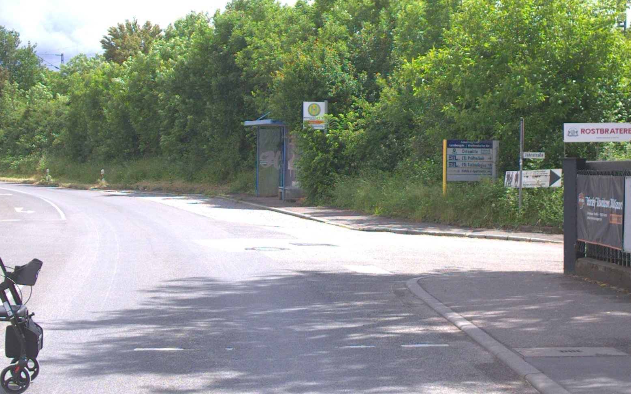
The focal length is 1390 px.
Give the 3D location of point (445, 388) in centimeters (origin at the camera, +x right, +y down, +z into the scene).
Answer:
(85, 125, 915)

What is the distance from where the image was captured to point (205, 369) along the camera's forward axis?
9.99 metres

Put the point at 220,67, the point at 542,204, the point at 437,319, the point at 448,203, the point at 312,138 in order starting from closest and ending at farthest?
the point at 437,319 < the point at 542,204 < the point at 448,203 < the point at 312,138 < the point at 220,67

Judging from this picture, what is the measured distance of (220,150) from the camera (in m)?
67.0

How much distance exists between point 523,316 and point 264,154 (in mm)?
48788

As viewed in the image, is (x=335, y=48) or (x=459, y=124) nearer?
(x=459, y=124)

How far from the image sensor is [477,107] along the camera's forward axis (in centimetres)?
3814

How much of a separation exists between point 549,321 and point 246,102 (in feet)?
164

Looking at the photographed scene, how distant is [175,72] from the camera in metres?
74.3

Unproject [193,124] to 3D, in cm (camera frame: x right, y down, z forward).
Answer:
(-627, -371, 7121)

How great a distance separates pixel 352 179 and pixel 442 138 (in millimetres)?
4105

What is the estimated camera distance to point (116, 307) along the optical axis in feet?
46.6

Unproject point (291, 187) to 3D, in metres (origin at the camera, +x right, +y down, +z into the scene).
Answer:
(-0.85, -0.32, 49.68)

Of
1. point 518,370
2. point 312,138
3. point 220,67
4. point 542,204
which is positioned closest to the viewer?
point 518,370

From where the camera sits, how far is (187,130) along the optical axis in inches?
2816

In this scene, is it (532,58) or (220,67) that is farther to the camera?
(220,67)

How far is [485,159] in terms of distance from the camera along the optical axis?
118 ft

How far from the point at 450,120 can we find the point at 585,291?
23194 millimetres

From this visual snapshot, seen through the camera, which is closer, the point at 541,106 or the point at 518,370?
the point at 518,370

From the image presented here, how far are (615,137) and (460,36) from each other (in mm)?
5765

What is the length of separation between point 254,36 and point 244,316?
47.8 meters

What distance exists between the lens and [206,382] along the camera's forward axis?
9412 mm

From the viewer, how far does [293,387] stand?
922 centimetres
